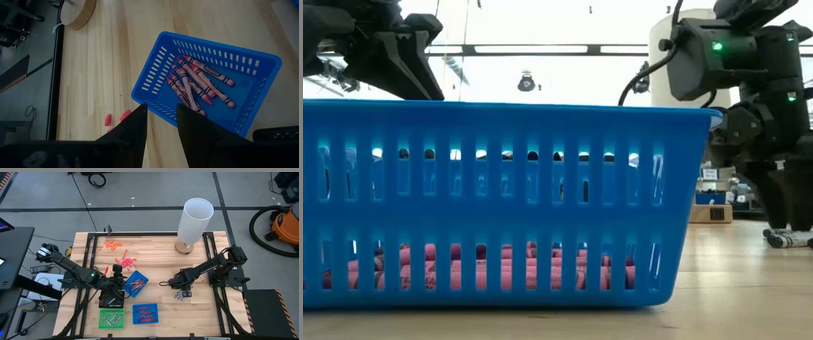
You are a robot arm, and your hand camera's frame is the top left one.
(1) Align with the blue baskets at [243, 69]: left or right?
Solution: right
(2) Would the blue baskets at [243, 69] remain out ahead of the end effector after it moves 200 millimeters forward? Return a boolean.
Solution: false
